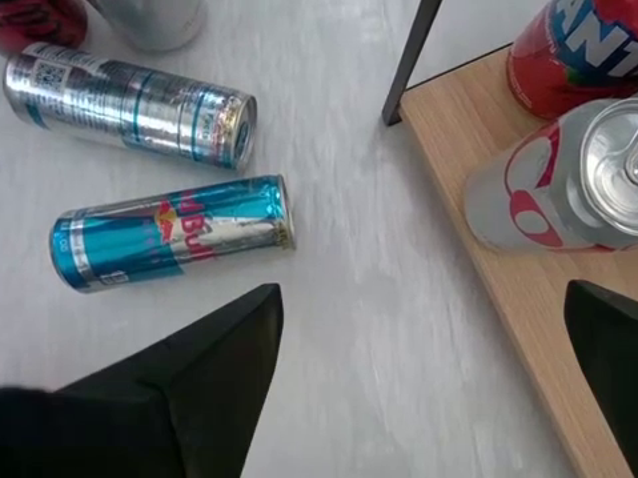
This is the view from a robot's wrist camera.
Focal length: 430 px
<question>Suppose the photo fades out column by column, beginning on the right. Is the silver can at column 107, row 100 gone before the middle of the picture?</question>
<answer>No.</answer>
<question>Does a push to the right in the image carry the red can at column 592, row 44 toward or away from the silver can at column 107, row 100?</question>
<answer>Away from.</answer>
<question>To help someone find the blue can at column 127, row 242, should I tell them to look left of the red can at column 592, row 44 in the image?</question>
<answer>Yes.</answer>
